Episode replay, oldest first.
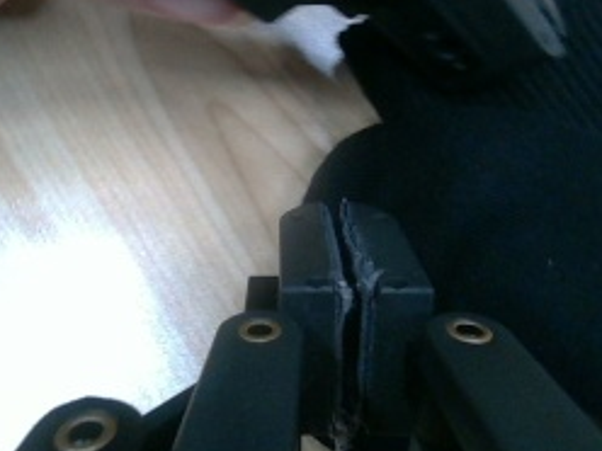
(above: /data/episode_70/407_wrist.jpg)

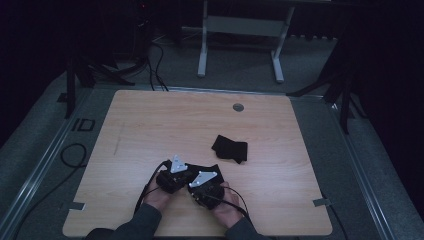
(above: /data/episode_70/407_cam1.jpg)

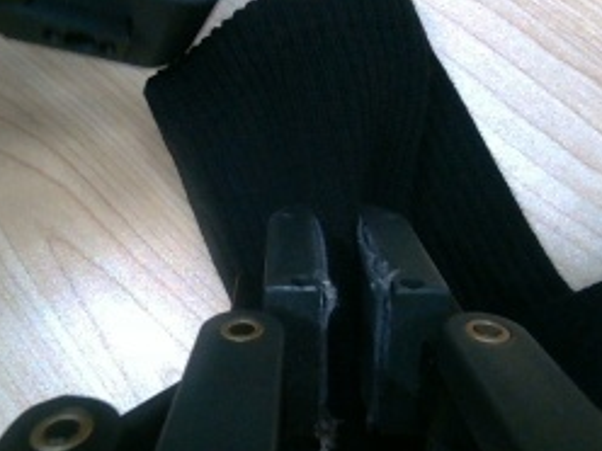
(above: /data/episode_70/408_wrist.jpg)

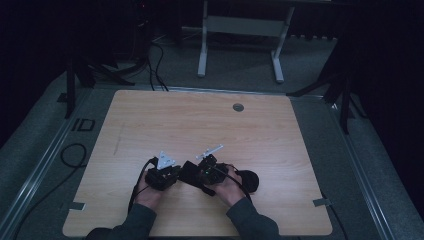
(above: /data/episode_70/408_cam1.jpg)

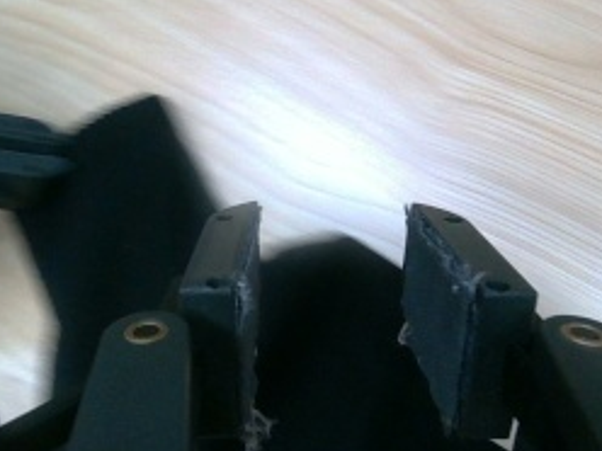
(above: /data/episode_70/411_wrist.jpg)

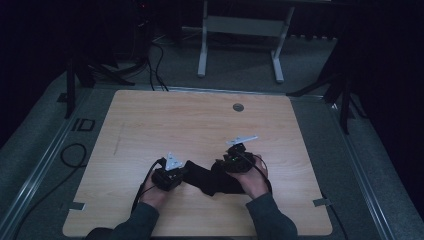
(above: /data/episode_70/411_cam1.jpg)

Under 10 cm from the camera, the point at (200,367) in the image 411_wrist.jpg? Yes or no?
Yes
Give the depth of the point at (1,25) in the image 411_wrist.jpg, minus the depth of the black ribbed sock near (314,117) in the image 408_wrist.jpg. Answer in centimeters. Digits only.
13.6
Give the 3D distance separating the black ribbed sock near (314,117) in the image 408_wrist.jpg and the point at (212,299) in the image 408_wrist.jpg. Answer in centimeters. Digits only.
5.3
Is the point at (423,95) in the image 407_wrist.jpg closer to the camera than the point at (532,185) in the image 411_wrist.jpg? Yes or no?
Yes
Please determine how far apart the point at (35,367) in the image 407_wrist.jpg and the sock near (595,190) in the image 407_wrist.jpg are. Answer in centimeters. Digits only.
12.7
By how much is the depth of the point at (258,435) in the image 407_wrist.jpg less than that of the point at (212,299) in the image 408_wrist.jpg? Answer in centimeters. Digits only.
8.0
